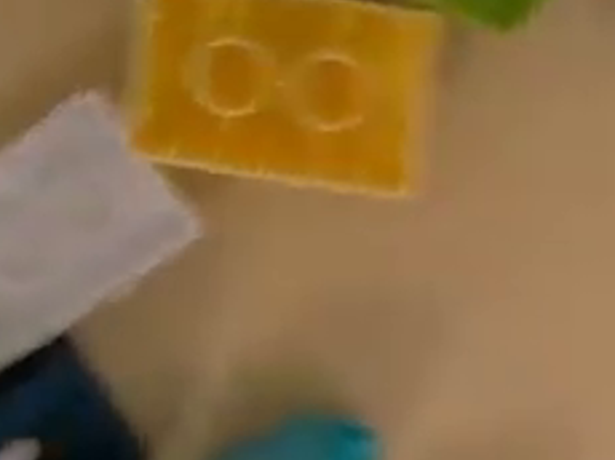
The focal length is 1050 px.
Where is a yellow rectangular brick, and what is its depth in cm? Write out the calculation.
Pixel: (284, 84)
Opposite edges: (132, 63), (429, 106)
Span in pixels = √((429 - 132)² + (106 - 63)²) = 300 px
True span ≈ 5.0 cm
Distance = focal length × true span / span in pixels = 1050 × 5.0 / 300 = 17.5 cm
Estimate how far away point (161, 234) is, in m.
0.192
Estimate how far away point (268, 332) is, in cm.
20.7
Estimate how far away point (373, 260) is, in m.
0.204
